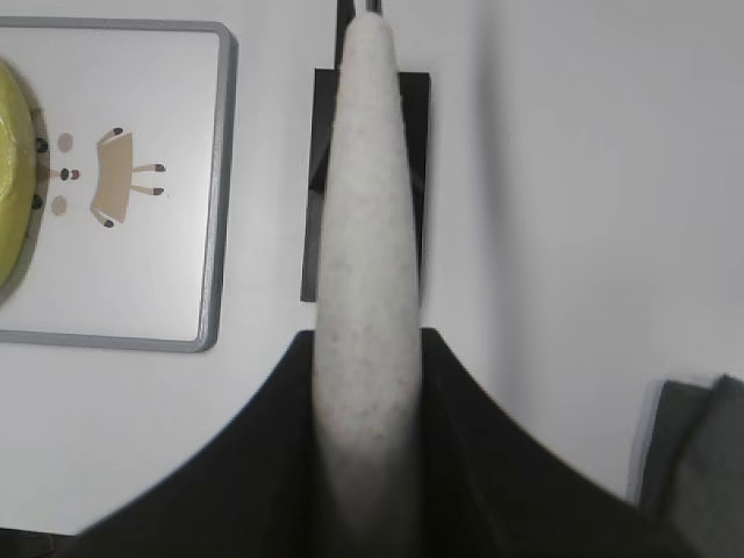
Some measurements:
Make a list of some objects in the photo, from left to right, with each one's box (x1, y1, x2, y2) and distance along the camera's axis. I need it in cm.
white cutting board: [0, 27, 220, 345], 37.8 cm
yellow bowl: [0, 60, 36, 286], 36.0 cm

